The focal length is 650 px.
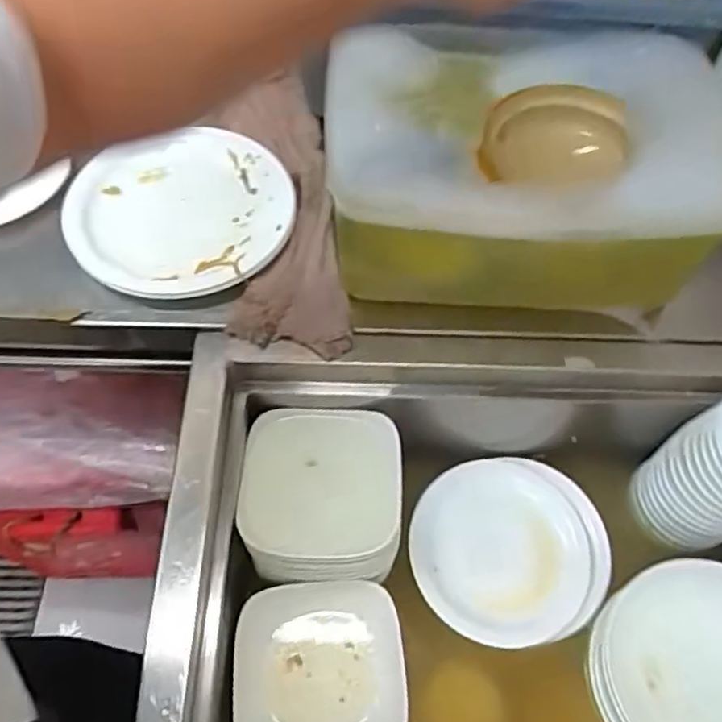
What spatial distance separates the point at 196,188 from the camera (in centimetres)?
70.1

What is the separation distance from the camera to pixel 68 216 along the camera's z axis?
654 mm

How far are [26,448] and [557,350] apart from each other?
67.6cm

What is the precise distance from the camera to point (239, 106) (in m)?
0.751

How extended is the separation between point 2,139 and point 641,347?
1.836 feet

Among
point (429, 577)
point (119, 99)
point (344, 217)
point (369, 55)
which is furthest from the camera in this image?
point (429, 577)

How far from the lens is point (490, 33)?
632mm

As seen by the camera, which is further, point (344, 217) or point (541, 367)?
point (541, 367)

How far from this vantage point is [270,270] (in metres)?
0.644

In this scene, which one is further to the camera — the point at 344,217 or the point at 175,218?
the point at 175,218

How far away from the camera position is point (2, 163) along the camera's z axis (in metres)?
0.275

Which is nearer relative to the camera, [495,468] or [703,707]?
[703,707]

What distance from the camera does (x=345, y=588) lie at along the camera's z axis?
627 mm

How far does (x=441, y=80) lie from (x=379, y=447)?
36.6 centimetres

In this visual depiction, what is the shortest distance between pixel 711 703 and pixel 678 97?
0.568 meters

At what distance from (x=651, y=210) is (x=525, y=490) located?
348 millimetres

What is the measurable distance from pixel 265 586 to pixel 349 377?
0.692 ft

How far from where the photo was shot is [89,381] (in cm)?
92.4

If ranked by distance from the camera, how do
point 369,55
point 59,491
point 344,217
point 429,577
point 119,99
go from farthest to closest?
point 59,491 > point 429,577 > point 369,55 > point 344,217 > point 119,99

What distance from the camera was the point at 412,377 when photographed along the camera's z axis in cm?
62.8

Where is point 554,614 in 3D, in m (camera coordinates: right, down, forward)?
(0.197, 0.257, 0.659)

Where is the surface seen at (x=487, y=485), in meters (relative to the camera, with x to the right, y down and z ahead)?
(0.142, 0.138, 0.722)

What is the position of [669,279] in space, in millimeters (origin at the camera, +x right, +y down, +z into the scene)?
(296, -79, 613)
